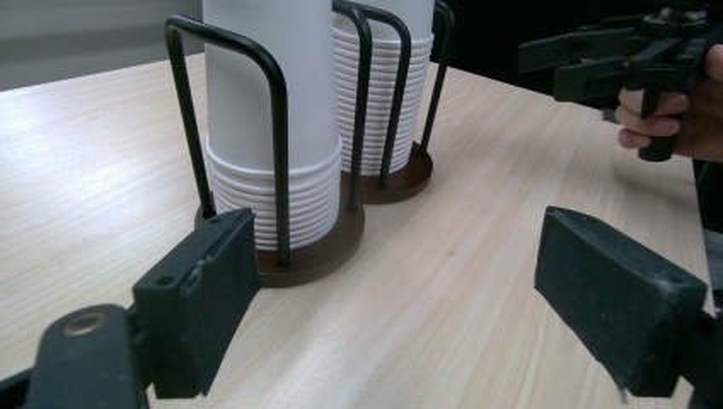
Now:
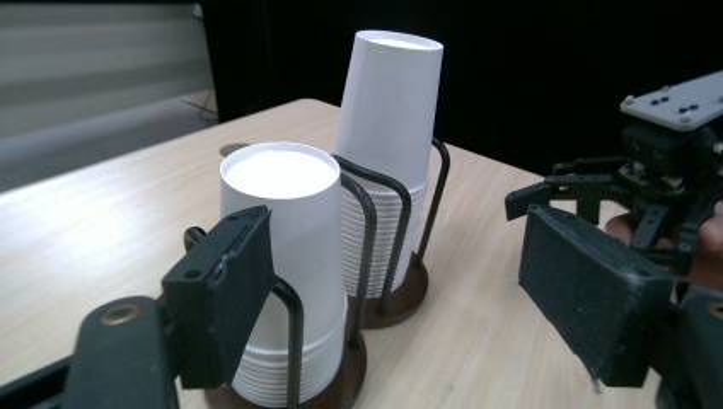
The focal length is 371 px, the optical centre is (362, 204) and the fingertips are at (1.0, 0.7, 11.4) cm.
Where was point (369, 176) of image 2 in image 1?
[367, 10]
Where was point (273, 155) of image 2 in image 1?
out of view
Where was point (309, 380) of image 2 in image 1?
[300, 220]
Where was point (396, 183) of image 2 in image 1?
[398, 20]
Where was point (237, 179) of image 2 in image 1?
out of view
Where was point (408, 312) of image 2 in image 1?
[411, 190]
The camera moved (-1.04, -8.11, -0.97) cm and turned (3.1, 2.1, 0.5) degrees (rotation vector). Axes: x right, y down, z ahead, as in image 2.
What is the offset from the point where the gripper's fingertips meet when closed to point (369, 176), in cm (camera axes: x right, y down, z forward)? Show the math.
Match in image 1: (367, 10)
Lens distortion: small
With the camera's turn undone = (367, 10) rotated by (-3.1, -2.1, -0.5) degrees = (352, 35)
Shift in y = 35 - 176 = -141 px
Pixels from centre = 35 - 204 = -169 px
Depth = (focal length · move down - pixels from centre · move ahead) / shift = (371 · (-8.11) - (-169) · (-0.97)) / (-141) = (-3008.81 - 163.93) / (-141) = -3172.74 / (-141) = 22.5 cm
Right of the camera = (x - centre x) · depth / focal length = (369 - 362) · 22.5 / 371 = 0.4 cm
Down from the camera = (y - centre y) · depth / focal length = (176 - 204) · 22.5 / 371 = -1.7 cm
From the fingertips = (right, down, depth) - fingertips = (0.4, -1.7, 22.5) - (1.0, 0.7, 11.4) = (-0.6, -2.4, 11.1) cm
Between the fingers? no
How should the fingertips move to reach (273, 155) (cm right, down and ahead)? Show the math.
Match in image 1: out of view, so can't triangulate
Estimated depth ≈ 18.3 cm
Right of the camera = (x - centre x) · depth / focal length = (273 - 362) · 18.3 / 371 = -4.4 cm
Down from the camera = (y - centre y) · depth / focal length = (155 - 204) · 18.3 / 371 = -2.4 cm
From the fingertips = (right, down, depth) - fingertips = (-4.4, -2.4, 18.3) - (1.0, 0.7, 11.4) = (-5.4, -3.1, 6.9) cm
Between the fingers? no
